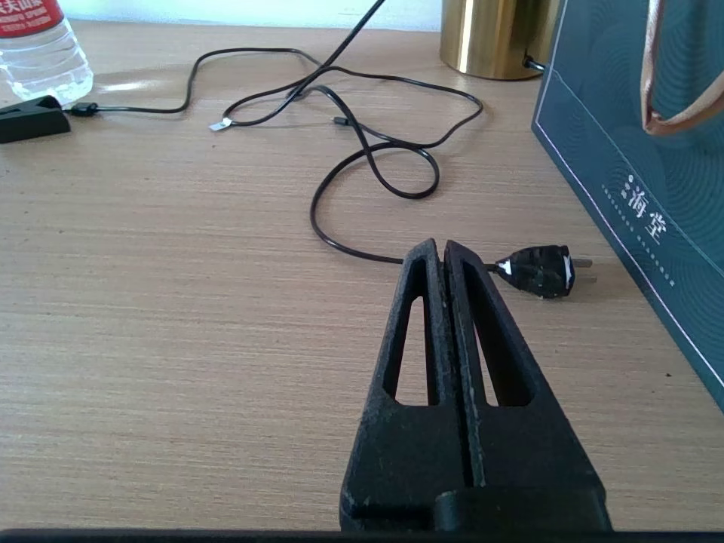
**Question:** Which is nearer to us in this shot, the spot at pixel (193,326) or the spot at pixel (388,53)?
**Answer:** The spot at pixel (193,326).

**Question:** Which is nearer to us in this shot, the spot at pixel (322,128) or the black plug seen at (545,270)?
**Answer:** The black plug seen at (545,270).

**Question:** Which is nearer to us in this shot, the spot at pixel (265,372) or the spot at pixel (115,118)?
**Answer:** The spot at pixel (265,372).

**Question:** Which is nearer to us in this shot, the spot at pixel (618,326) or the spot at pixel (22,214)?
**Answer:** The spot at pixel (618,326).

